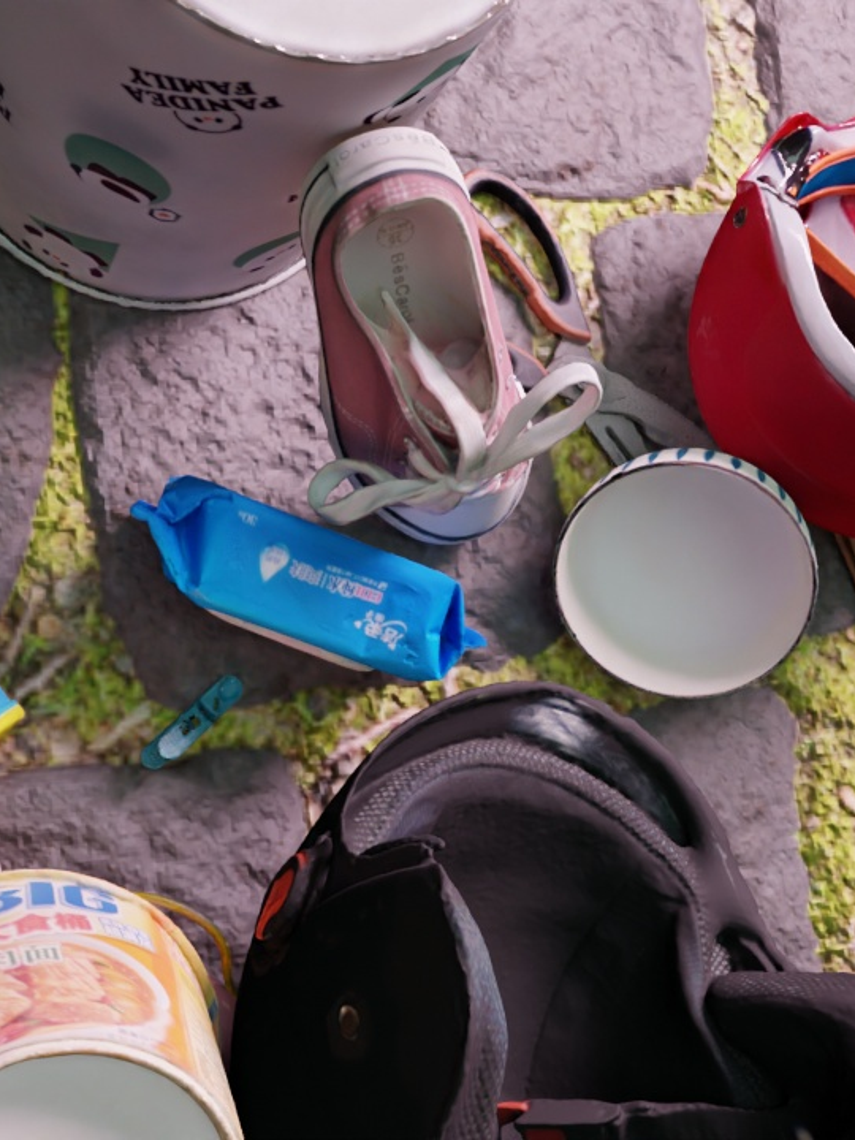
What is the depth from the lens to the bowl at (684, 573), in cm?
68.2
